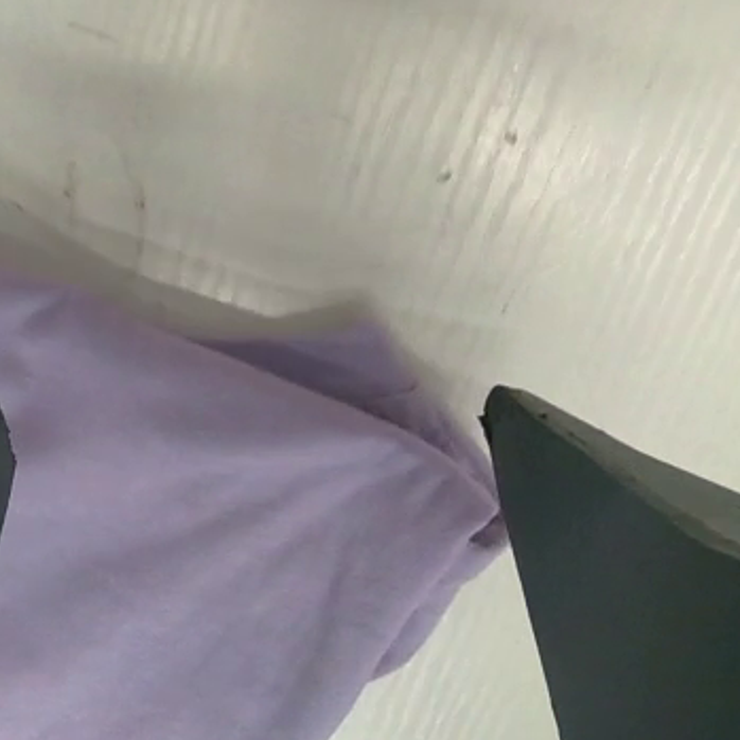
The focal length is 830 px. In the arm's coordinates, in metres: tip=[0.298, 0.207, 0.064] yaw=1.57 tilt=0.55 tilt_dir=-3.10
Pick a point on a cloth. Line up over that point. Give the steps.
Cloth: at (247, 522)
Where the gripper would land: (256, 300)
Error right in the image ≈ -0.002 m
Error up in the image ≈ -0.061 m
Image right, in the arm's axes = (cos(yaw), sin(yaw)) = (cos(1.57), sin(1.57)) = (0.001, 1.000)
Image up, in the arm's axes = (-sin(yaw), cos(yaw)) = (-1.000, 0.001)
Move = error right × image right + error up × image up = -0.002 × (0.001, 1.000) + (-0.061) × (-1.000, 0.001) = (0.061, -0.002) m
Goal = tip + move = (0.298, 0.207) + (0.061, -0.002) = (0.359, 0.205) m
Length of the move = √(0.061² + (-0.002)²) = 0.061 m
Lined up before the move (within 0.02 m)? 0.061 ≥ 0.02, so no
